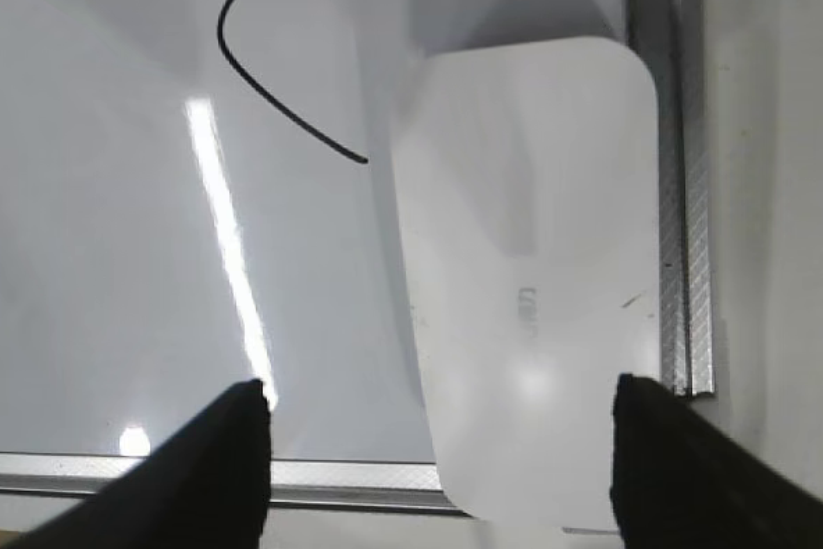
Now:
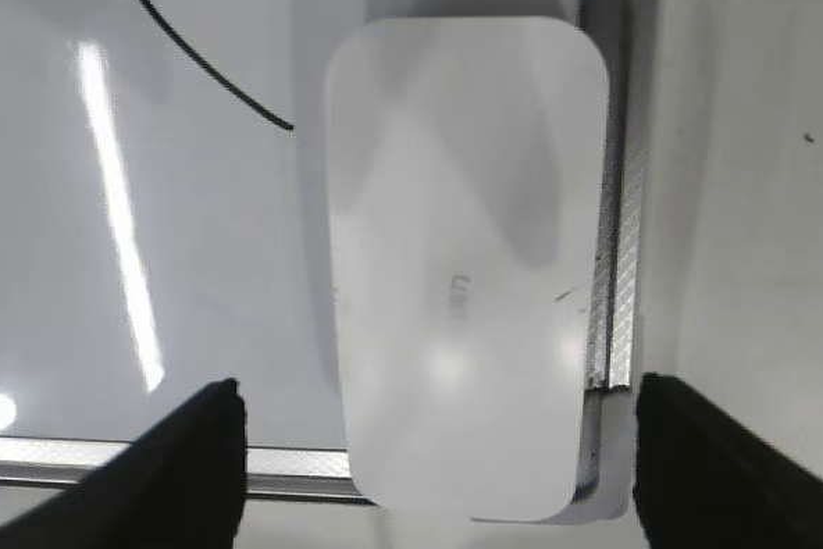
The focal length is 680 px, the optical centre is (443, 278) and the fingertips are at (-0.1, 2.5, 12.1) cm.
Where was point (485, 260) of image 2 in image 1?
[550, 272]
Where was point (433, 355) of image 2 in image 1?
[510, 364]
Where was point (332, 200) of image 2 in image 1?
[404, 224]
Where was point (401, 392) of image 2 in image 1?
[486, 406]
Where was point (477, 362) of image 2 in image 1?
[553, 371]
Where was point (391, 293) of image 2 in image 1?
[464, 308]
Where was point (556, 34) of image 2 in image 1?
[602, 53]
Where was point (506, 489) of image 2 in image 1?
[592, 496]
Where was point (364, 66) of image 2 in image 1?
[424, 98]
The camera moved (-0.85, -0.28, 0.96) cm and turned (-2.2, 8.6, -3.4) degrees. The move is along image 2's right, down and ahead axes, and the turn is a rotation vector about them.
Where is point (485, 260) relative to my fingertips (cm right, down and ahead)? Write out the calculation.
In image 1: (550, 272)
Lens distortion: small
Without the rotation = (550, 272) rotated by (2.2, -8.6, 3.4) degrees = (448, 249)
Parallax in x = 448 - 485 = -37 px
Pixels from centre = 448 - 443 = 5 px
Depth = (focal length * move right - pixels from centre * move ahead) / parallax = (680 * (-0.85) - 5 * 0.96) / (-37) = (-578 - 4.8) / (-37) = -582.8 / (-37) = 15.8 cm
Right of the camera = (x - centre x) * depth / focal length = (485 - 443) * 15.8 / 680 = 1.0 cm
Down from the camera = (y - centre y) * depth / focal length = (260 - 278) * 15.8 / 680 = -0.4 cm
Offset = (right, down, depth) - fingertips = (1.0, -0.4, 15.8) - (-0.1, 2.5, 12.1) = (1.1, -2.9, 3.7) cm
Between the fingers? no
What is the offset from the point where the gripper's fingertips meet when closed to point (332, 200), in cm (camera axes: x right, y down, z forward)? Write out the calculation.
In image 1: (404, 224)
Lens distortion: small
Without the rotation = (404, 224) rotated by (2.2, -8.6, 3.4) degrees = (304, 191)
Parallax in x = 304 - 332 = -28 px
Pixels from centre = 304 - 443 = -139 px
Depth = (focal length * move right - pixels from centre * move ahead) / parallax = (680 * (-0.85) - (-139) * 0.96) / (-28) = (-578 - (-133.44)) / (-28) = -444.56 / (-28) = 15.9 cm
Right of the camera = (x - centre x) * depth / focal length = (332 - 443) * 15.9 / 680 = -2.6 cm
Down from the camera = (y - centre y) * depth / focal length = (200 - 278) * 15.9 / 680 = -1.8 cm
Offset = (right, down, depth) - fingertips = (-2.6, -1.8, 15.9) - (-0.1, 2.5, 12.1) = (-2.5, -4.3, 3.8) cm
Between the fingers? no
